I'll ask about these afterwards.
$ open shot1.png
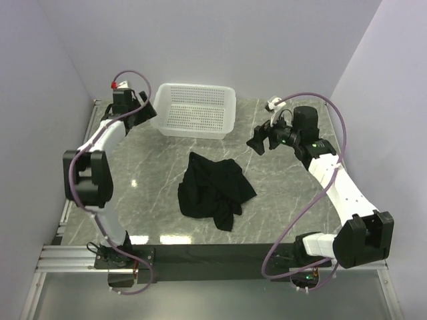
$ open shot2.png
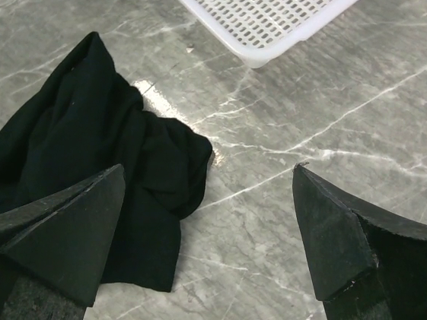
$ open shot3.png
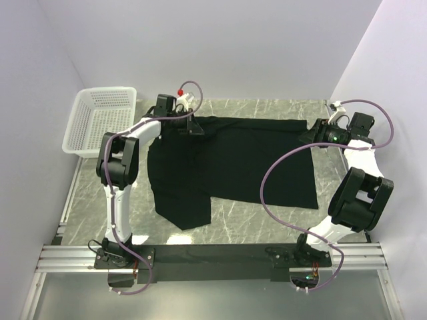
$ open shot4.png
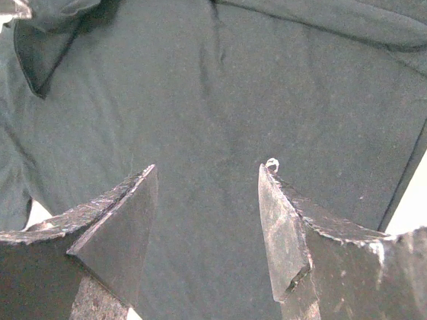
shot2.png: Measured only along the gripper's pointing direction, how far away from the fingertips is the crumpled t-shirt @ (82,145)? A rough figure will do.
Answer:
approximately 4 inches
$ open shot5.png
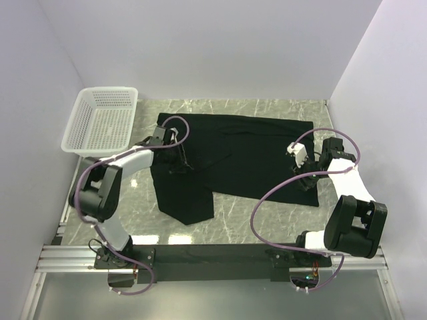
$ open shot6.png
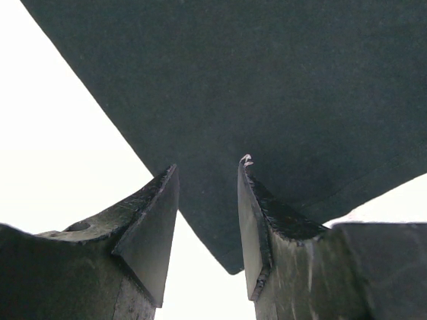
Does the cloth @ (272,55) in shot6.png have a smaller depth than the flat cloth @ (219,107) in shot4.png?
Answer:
yes
